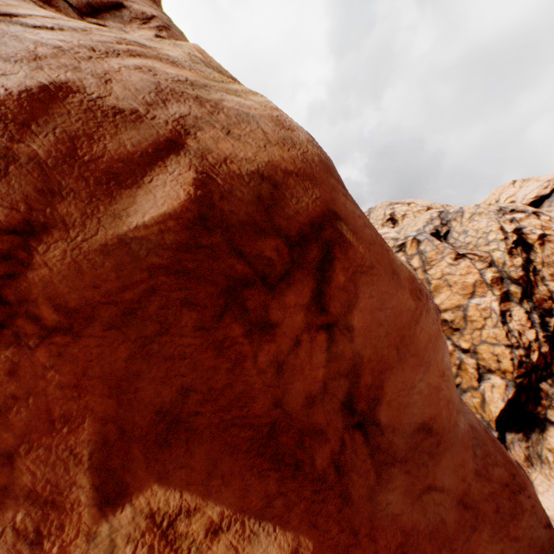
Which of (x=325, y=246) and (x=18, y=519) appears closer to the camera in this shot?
(x=18, y=519)

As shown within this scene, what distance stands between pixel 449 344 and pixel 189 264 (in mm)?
23368

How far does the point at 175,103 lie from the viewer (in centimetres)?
354

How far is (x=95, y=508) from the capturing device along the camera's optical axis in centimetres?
253

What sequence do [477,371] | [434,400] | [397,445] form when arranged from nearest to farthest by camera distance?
[397,445] < [434,400] < [477,371]

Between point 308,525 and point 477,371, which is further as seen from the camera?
point 477,371

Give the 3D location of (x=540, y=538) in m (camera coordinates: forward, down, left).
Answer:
(5.23, 4.94, -4.97)

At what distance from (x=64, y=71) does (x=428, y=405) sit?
22.3ft

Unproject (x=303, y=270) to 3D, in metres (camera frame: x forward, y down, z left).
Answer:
(3.57, -0.08, -0.34)

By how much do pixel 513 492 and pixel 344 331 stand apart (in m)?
5.18

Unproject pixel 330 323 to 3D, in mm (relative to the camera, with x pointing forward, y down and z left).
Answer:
(3717, 621, -714)

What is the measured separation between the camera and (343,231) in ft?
12.7

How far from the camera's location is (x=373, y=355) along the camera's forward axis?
13.3 feet

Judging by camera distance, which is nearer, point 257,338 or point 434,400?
point 257,338

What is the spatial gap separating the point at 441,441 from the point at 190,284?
4.77 metres

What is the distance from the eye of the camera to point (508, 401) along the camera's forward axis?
18.1 m

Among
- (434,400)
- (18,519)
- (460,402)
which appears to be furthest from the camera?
(460,402)

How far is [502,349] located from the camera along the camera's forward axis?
1884cm

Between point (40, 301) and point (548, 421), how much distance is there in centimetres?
2667

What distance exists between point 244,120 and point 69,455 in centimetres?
421

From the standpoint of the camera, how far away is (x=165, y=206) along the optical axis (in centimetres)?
306

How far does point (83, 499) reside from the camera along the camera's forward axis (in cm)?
250

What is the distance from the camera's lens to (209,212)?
3197 mm
